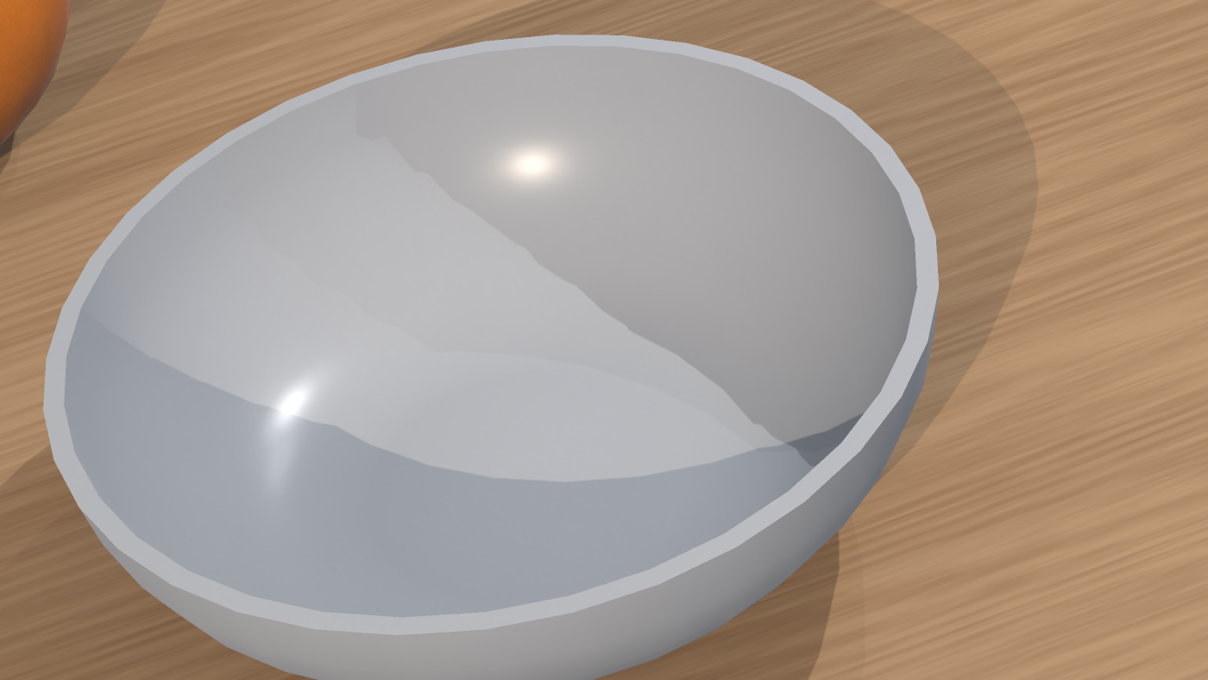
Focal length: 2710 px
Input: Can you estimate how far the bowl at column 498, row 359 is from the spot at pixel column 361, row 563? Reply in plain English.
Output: My estimate is 4.7cm.
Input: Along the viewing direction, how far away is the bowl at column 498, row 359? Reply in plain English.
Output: 43.1cm.
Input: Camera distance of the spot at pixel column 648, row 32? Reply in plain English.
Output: Depth: 50.0cm.
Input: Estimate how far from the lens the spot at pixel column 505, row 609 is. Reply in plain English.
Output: Close to 33.9cm.
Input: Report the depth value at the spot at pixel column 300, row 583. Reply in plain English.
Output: About 39.7cm from the camera.
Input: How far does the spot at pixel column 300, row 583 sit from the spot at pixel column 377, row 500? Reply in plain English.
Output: 2.1cm or so.
